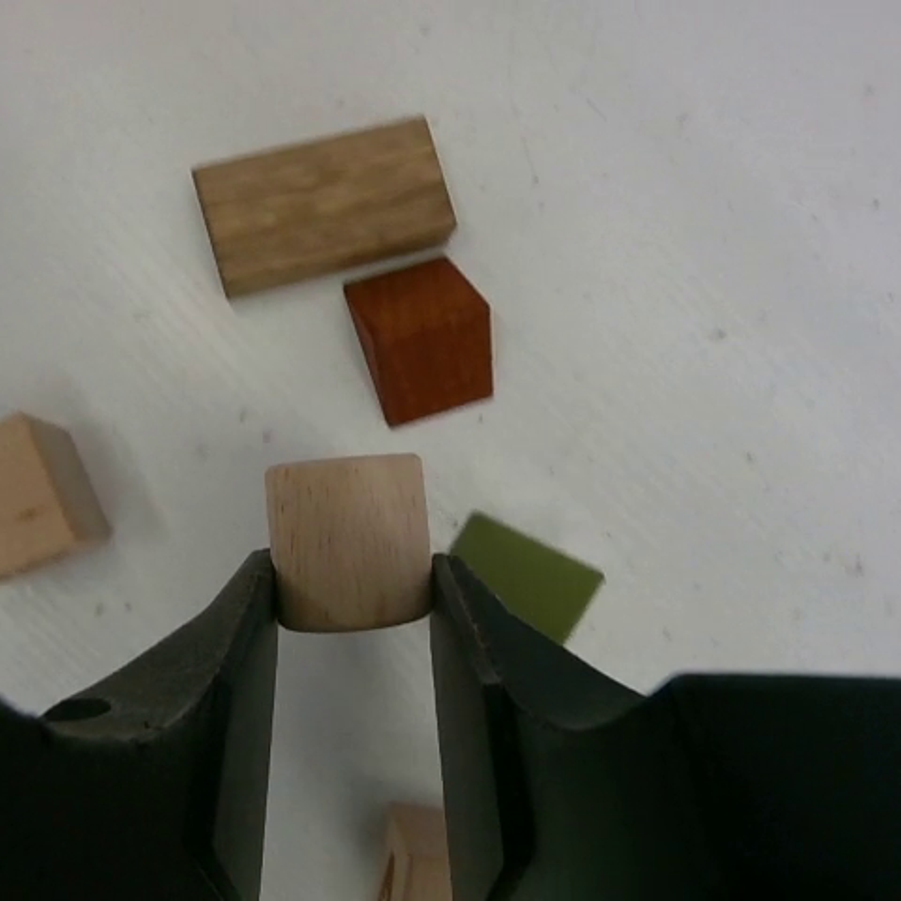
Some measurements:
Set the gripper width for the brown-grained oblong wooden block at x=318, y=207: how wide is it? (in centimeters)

2.9 centimetres

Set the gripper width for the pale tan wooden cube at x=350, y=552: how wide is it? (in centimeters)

3.0 centimetres

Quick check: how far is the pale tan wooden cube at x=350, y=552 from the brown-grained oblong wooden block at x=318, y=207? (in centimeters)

7.7 centimetres

